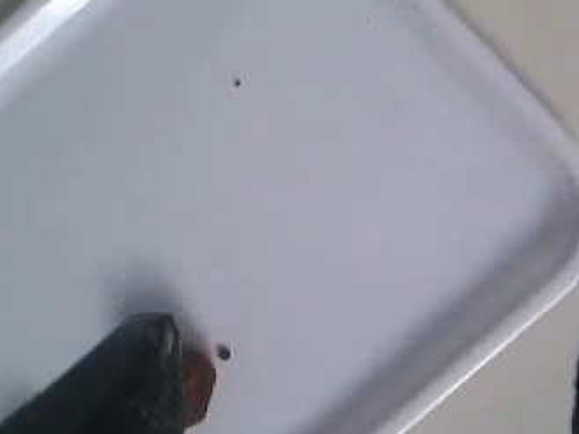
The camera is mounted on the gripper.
How far ahead of your fingertips is the tray located at (344, 188), counting only the way the gripper faces? I need it in centimetres. Reply in plain English.
About 16.0 cm.
Which way is the tray located at (344, 188) from the fingertips, left or right, and how far? I need it in centimetres. Reply in plain English.
Just about 0.9 cm to the left.
